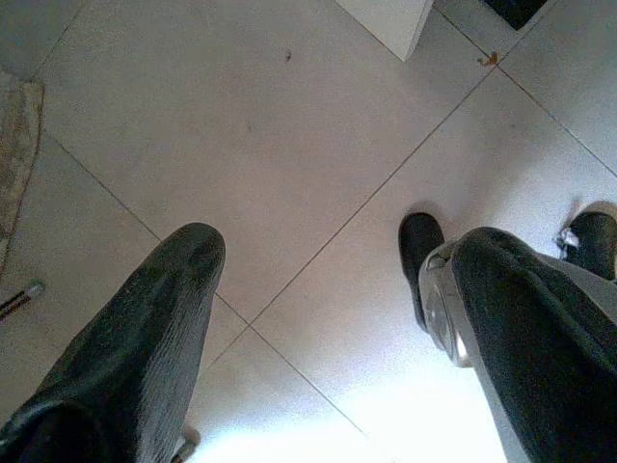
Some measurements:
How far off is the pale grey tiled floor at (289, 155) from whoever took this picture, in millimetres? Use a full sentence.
The z-distance from the camera to the pale grey tiled floor at (289, 155) is 629 mm.
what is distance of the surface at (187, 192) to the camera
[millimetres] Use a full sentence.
The z-distance from the camera to the surface at (187, 192) is 661 mm.
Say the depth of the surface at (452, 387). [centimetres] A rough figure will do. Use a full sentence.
Looking through the camera, the surface at (452, 387) is about 64 cm away.
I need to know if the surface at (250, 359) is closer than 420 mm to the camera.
no
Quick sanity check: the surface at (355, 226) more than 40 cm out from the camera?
yes
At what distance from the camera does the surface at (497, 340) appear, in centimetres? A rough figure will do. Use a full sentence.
The range from the camera to the surface at (497, 340) is 8 cm.
